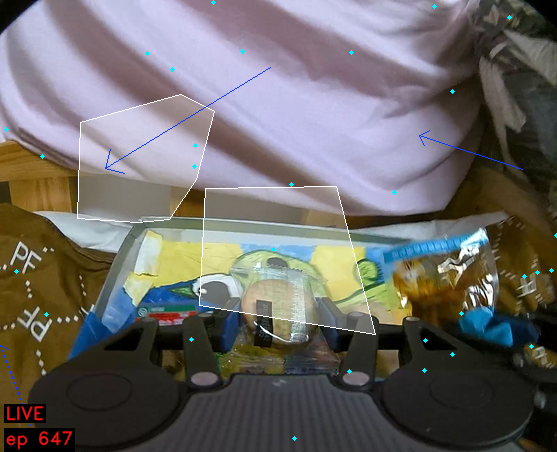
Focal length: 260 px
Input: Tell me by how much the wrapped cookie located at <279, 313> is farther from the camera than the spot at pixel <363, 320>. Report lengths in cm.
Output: 3.8
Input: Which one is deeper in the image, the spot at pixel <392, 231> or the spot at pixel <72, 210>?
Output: spot at pixel <392, 231>
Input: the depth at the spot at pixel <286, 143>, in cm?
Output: 26.1
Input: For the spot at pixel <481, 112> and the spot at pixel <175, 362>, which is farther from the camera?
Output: spot at pixel <481, 112>
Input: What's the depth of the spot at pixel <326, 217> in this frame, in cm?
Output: 35.7
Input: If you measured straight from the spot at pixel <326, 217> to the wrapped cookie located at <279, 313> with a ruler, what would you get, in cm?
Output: 24.3
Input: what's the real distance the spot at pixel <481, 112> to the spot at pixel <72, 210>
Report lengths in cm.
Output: 72.7
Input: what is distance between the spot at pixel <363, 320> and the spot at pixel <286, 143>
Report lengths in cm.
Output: 21.5
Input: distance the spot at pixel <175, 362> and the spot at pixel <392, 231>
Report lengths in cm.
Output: 31.7
